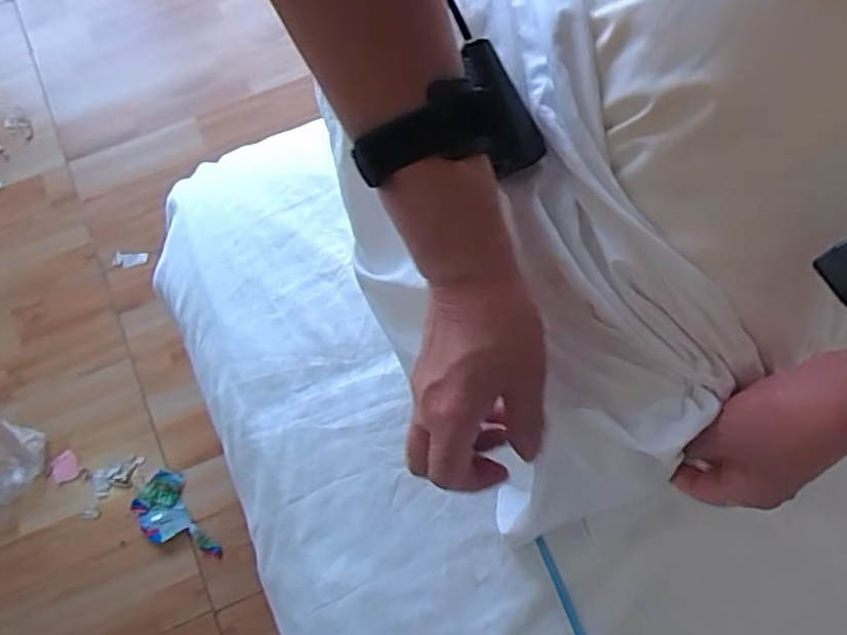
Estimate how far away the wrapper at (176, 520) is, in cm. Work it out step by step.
Endpoints: (166, 468), (215, 557)
Physical span: about 15.8 cm
Span in pixels = sqrt((215 - 166)^2 + (557 - 468)^2) = 102 px
Focal length: about 630 px
Distance from the camera = focal length * physical span / span in pixels = 630 * 15.8 / 102 = 97.6 cm
